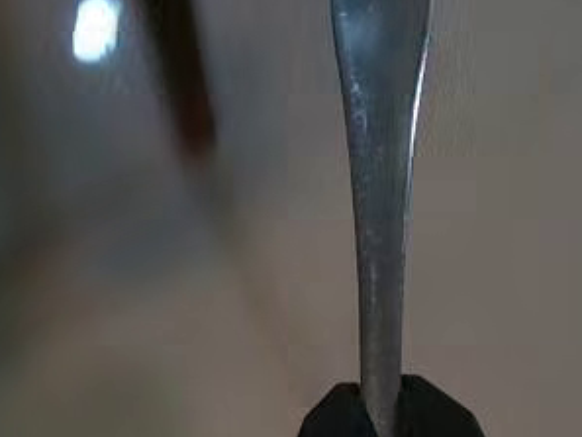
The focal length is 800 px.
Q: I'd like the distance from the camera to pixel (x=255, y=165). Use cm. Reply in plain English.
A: Close to 86 centimeters.
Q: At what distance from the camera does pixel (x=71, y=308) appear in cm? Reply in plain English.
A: Approximately 82 centimeters.
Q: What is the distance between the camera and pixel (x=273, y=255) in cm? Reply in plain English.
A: Pixel (x=273, y=255) sits about 81 centimeters away.
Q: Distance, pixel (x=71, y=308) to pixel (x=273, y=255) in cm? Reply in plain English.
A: Approximately 21 centimeters.
